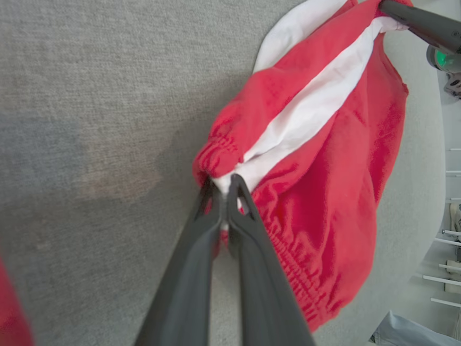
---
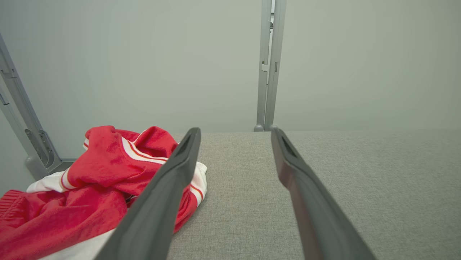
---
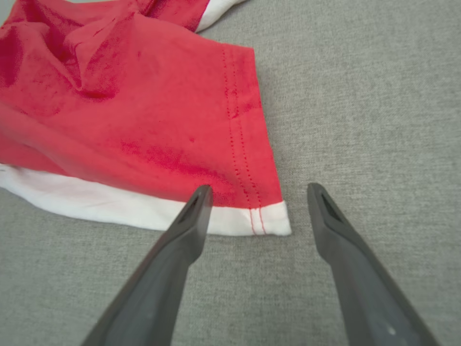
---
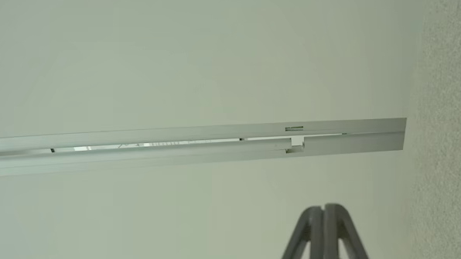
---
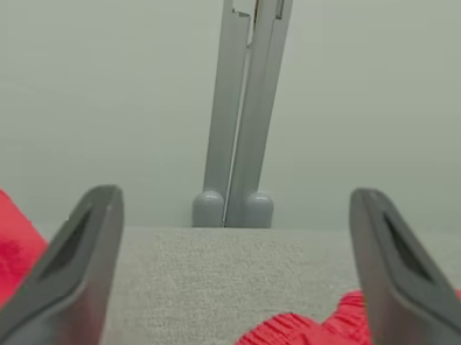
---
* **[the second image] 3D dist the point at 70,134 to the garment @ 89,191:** 874 mm
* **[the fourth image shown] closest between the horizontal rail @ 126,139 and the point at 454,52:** the point at 454,52
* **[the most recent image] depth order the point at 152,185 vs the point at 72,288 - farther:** the point at 152,185
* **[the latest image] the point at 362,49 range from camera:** 690 mm
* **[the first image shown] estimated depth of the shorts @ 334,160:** 208 mm
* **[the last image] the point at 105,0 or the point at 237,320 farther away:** the point at 105,0
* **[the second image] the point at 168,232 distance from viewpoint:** 65 mm
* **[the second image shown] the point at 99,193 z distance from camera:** 196 mm
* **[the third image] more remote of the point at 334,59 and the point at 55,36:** the point at 55,36
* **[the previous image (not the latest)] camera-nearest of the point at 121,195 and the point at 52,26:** the point at 52,26
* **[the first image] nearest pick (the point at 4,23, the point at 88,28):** the point at 4,23
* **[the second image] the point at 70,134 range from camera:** 812 mm
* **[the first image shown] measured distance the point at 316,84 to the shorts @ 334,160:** 64 mm
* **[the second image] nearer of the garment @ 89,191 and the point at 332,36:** the garment @ 89,191
